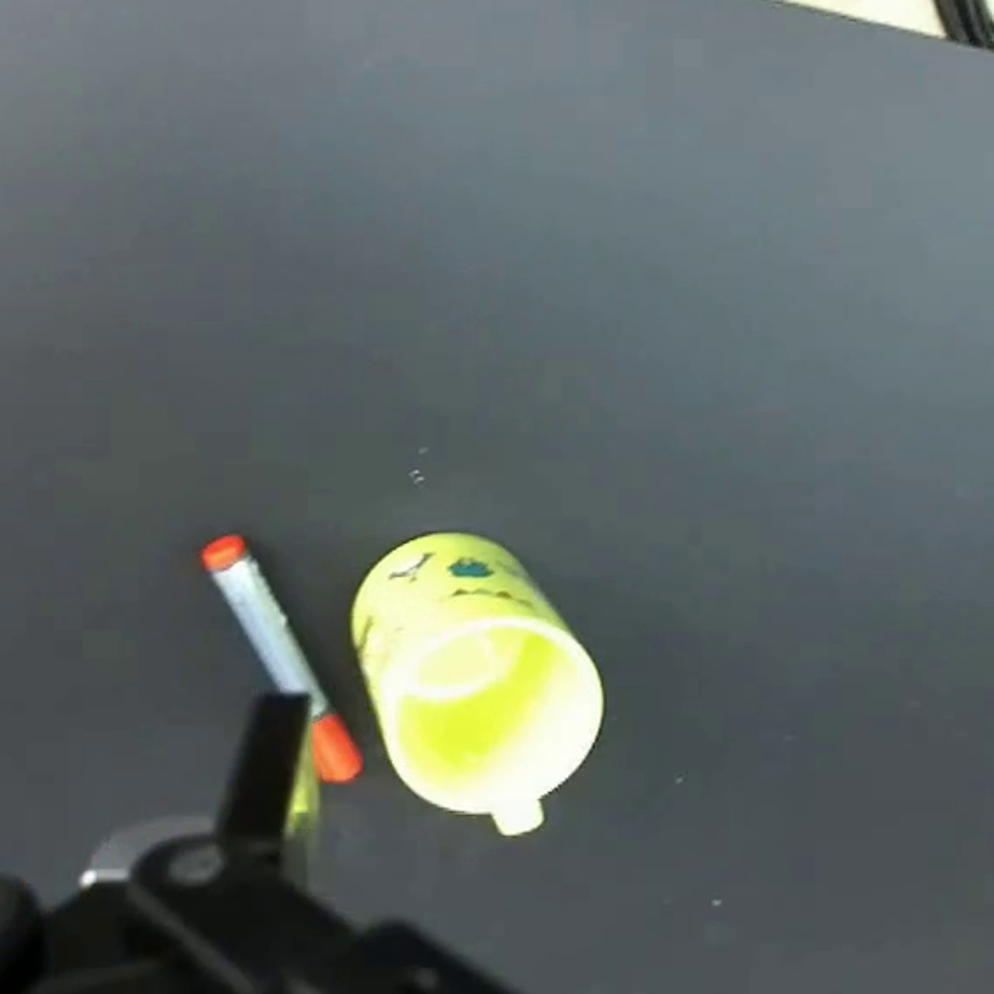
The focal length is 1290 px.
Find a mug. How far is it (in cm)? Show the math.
Pixel: (509, 711)
Endpoints: (376, 561), (551, 790)
Size in the image = √((551 − 376)² + (790 − 561)²) = 288 px
Actual size ≈ 12.5 cm
Depth = focal length × actual size ÷ size in the image = 1290 × 12.5 ÷ 288 = 56.0 cm
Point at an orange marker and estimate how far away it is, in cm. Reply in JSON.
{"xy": [273, 632], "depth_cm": 55.6}
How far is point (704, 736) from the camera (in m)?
0.646
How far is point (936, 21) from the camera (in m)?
1.310
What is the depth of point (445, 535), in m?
0.569
